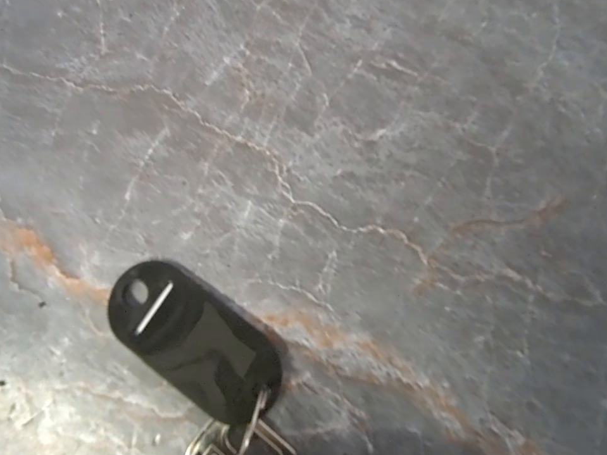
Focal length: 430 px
Can you measure the spot at pixel column 348, row 223 to the spot at pixel column 470, row 103 (millimeters)? Format: JSON
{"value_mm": 46}
Need depth of the spot at pixel column 569, row 237 from the camera. [millimeters] Format: JSON
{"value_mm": 116}
What's the distance from my viewpoint to the spot at pixel column 470, row 103 (millimeters)? Format: JSON
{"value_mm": 122}
